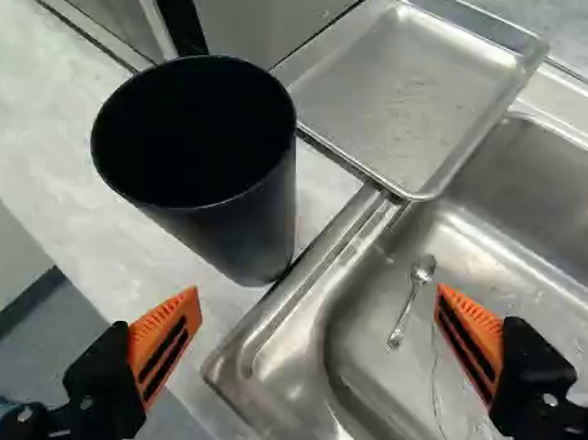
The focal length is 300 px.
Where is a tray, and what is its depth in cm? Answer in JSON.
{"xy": [404, 88], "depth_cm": 36.9}
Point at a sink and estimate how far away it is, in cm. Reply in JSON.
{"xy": [280, 327], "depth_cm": 26.0}
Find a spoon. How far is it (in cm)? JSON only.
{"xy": [406, 307], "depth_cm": 47.0}
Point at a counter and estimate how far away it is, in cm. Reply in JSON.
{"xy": [54, 138], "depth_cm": 32.8}
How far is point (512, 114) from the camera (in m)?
0.36
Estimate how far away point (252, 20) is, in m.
0.28
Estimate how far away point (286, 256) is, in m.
0.24
